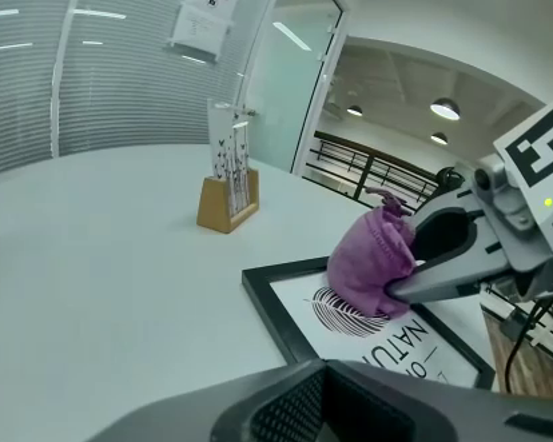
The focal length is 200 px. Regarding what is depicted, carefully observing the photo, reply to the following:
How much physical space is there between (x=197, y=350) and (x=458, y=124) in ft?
17.227

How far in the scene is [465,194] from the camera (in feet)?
0.440

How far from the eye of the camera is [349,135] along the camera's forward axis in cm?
485.9

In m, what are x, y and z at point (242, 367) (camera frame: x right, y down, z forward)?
(-0.024, 0.085, 0.102)

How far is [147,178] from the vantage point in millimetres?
376

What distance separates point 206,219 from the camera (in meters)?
0.244

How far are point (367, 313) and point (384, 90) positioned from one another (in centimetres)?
512.1

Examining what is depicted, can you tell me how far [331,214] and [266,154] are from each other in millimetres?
2114

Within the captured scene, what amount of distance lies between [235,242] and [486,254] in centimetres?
23.4

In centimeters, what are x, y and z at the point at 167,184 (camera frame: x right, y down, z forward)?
(-19.4, -6.7, 35.9)

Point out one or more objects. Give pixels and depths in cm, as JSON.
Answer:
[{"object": "cloth", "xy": [366, 266], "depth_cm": 14.5}]

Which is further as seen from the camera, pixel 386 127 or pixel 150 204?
pixel 386 127

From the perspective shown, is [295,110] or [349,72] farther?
[349,72]

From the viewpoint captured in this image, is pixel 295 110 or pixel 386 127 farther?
pixel 386 127

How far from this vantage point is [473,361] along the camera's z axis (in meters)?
0.095

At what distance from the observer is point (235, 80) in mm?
1293

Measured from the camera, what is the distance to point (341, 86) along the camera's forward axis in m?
4.232

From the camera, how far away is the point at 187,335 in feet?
0.383
